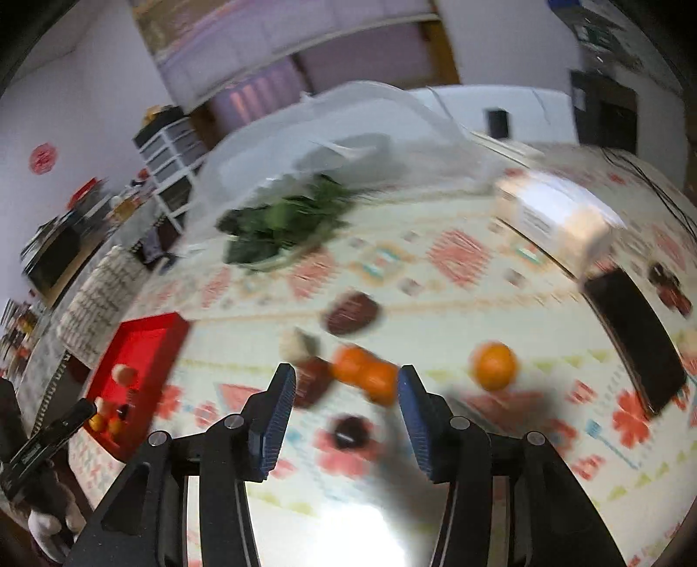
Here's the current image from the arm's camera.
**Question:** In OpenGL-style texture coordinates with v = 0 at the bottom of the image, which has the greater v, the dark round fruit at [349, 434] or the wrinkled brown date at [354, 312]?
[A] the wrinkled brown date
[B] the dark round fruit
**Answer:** A

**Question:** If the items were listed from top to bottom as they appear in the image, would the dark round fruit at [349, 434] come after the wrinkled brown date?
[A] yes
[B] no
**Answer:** A

